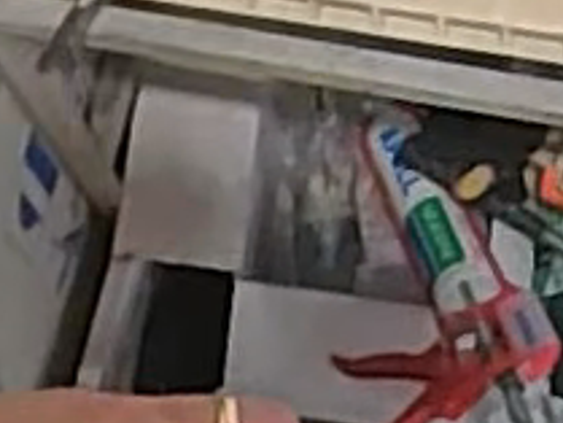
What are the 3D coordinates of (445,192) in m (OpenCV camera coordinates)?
(0.125, -0.014, 1.266)

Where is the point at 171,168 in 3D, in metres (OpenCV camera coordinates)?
(-0.081, -0.032, 1.263)

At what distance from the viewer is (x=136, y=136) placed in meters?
1.26

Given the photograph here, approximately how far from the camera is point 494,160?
125.1 cm

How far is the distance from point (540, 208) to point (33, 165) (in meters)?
0.38

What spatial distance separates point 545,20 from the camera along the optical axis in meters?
0.93

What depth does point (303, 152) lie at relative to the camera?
1.39 meters

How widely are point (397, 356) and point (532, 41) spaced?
1.111 ft

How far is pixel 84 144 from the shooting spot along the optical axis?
4.060 ft

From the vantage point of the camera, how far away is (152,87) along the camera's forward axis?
1.30 metres

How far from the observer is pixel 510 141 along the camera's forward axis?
1.25 m

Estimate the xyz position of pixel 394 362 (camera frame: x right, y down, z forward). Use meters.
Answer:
(0.082, 0.109, 1.207)

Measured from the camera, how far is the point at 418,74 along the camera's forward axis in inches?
38.13

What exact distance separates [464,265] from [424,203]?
76 mm

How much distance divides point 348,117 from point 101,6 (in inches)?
17.13

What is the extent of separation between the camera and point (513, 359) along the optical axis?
3.819 ft

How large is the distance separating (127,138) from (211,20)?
29.0 cm
